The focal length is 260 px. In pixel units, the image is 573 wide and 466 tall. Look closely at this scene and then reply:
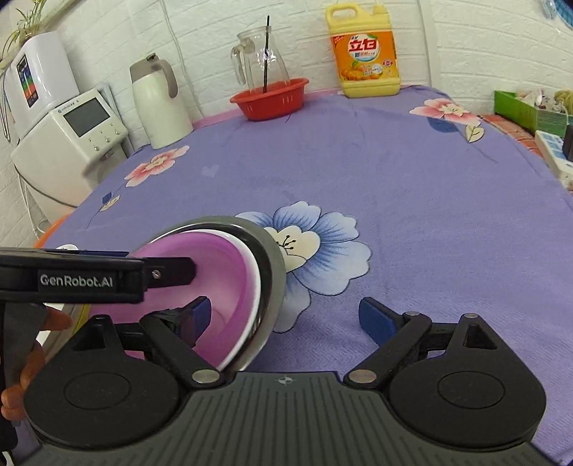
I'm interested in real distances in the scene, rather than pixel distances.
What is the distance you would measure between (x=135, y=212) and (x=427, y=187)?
0.386 m

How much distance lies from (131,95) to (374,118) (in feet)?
2.442

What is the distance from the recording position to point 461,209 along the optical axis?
0.196 metres

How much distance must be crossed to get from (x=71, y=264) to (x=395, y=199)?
24.1cm

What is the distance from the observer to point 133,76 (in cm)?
53.2

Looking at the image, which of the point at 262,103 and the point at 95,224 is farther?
the point at 262,103

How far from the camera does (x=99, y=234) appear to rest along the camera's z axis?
0.340m

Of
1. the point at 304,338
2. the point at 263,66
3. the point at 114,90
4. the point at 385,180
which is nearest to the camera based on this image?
the point at 304,338

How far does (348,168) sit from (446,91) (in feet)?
1.898

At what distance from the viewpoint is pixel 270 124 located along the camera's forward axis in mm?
515

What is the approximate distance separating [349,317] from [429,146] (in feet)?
0.835

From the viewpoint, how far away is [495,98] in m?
0.539

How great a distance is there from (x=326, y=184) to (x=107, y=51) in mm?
867

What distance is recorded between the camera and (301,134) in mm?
421

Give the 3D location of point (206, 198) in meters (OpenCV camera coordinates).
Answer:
(-0.101, -0.044, 0.324)

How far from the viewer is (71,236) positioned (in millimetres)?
376

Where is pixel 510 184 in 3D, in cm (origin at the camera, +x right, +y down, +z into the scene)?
(23.1, -5.1, 20.1)

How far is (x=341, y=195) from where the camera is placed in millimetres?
255

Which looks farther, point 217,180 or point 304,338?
point 217,180

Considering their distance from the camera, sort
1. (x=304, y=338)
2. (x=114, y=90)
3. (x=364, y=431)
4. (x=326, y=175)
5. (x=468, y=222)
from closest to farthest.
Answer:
1. (x=364, y=431)
2. (x=304, y=338)
3. (x=468, y=222)
4. (x=326, y=175)
5. (x=114, y=90)

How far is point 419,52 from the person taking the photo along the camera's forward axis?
0.526 metres

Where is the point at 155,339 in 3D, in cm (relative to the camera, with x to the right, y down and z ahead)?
(-3.8, 3.1, 6.6)

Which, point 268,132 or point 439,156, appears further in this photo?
point 268,132
